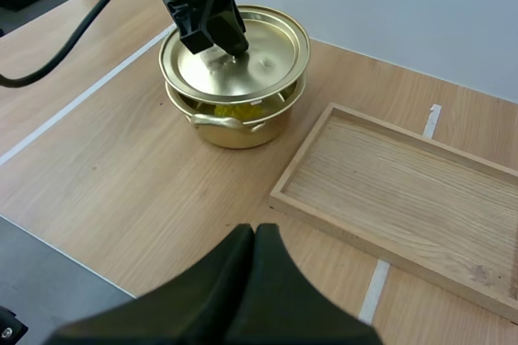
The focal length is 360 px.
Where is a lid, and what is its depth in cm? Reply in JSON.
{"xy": [213, 76], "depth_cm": 38.5}
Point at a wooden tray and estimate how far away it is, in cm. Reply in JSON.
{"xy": [451, 216], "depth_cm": 38.2}
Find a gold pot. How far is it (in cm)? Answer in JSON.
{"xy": [252, 136], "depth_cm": 41.5}
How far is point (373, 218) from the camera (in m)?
0.38
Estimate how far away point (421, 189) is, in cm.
40.3
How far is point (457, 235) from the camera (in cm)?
36.8
